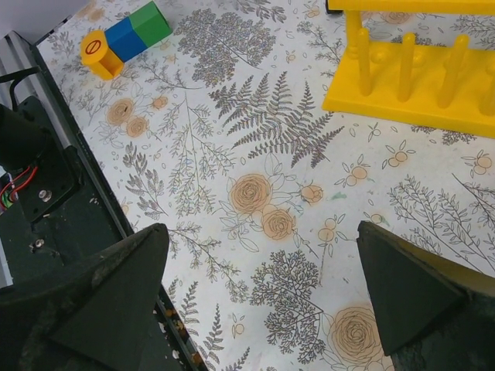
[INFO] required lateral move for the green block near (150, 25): left
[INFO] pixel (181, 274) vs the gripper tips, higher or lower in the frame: lower
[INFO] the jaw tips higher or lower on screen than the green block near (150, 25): lower
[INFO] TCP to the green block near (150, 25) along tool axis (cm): 34.5
